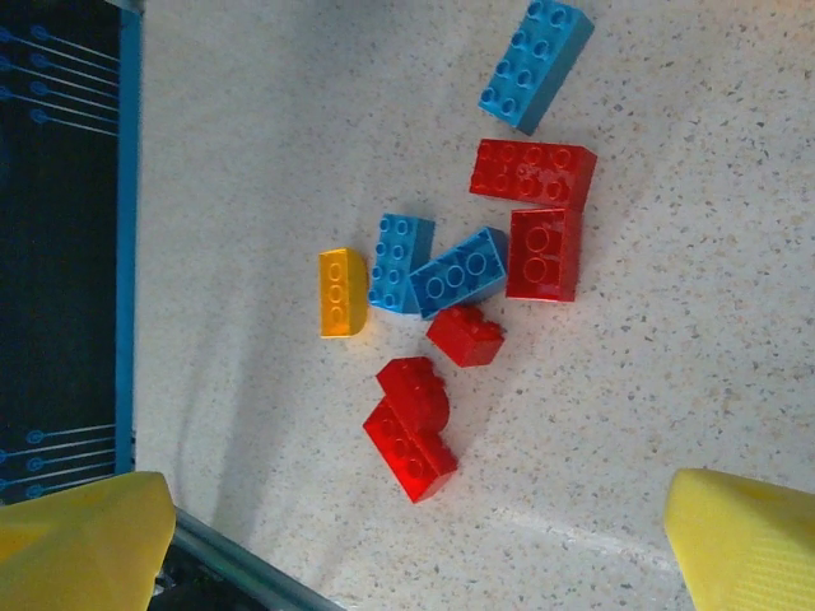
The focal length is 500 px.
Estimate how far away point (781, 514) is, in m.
0.070
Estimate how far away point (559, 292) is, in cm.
25.3
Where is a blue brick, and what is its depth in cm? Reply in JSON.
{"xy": [548, 43], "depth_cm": 25.6}
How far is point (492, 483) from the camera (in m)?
0.302
